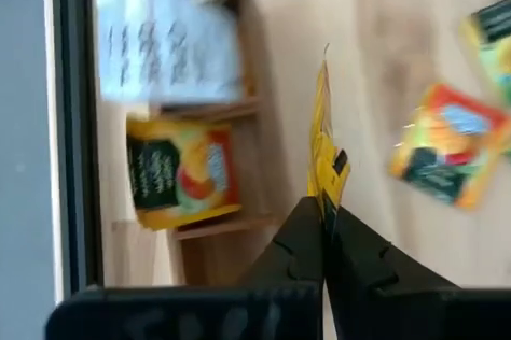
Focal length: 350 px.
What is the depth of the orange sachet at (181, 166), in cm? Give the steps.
True size ≈ 6.5 cm
Edge pixels: (175, 121), (189, 222)
Size in pixels = sqrt((189 - 175)^2 + (222 - 121)^2) = 102 px
Distance = focal length * true size / size in pixels = 350 * 6.5 / 102 = 22.3 cm
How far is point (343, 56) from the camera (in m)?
0.269
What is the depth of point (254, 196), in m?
0.263
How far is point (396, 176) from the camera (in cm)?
25.8
